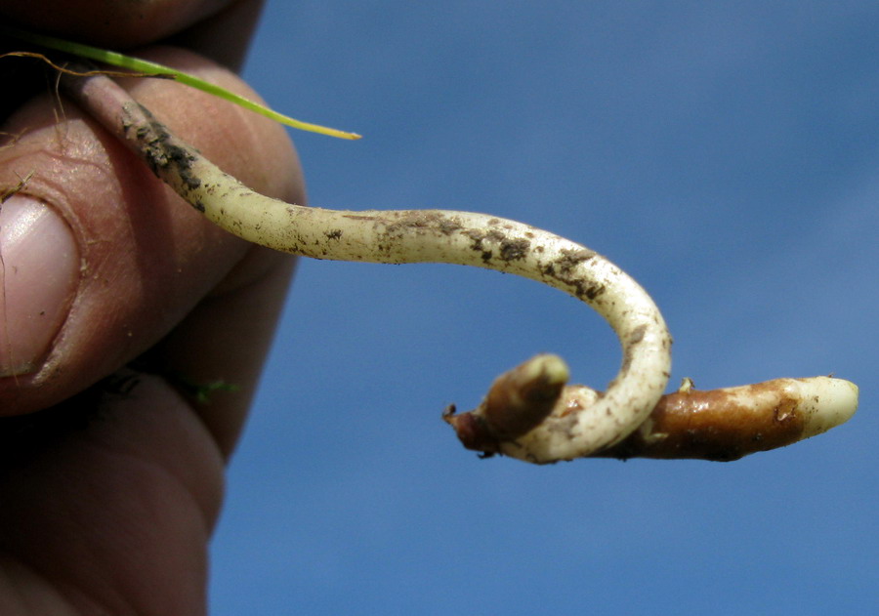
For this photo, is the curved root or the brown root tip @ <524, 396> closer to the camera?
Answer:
The brown root tip
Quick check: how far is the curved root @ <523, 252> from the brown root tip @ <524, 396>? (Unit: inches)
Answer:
1.1 inches
